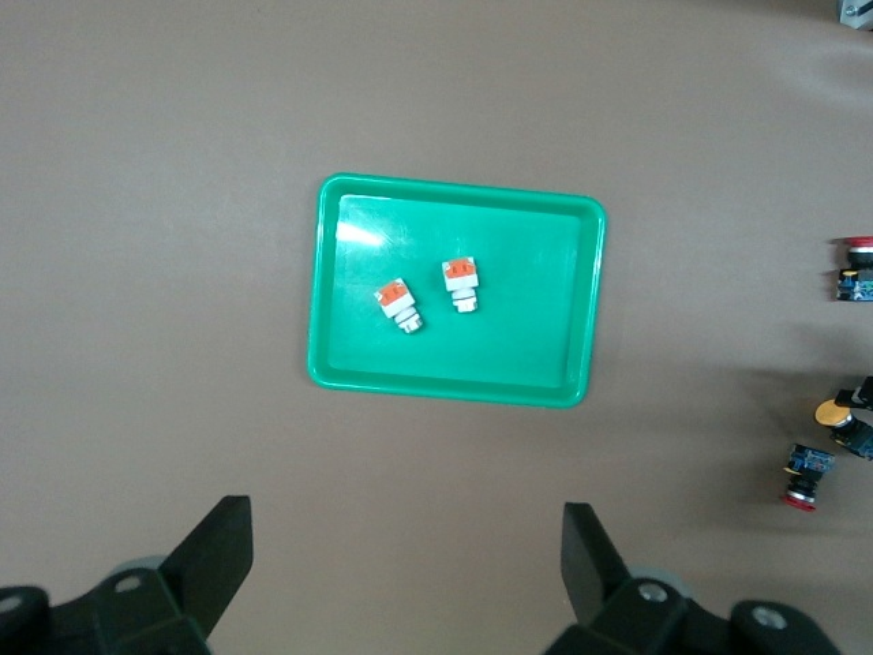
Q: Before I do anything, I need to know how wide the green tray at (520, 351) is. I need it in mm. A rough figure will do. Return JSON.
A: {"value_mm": 336}
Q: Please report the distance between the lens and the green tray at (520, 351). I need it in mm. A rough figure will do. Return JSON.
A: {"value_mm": 659}
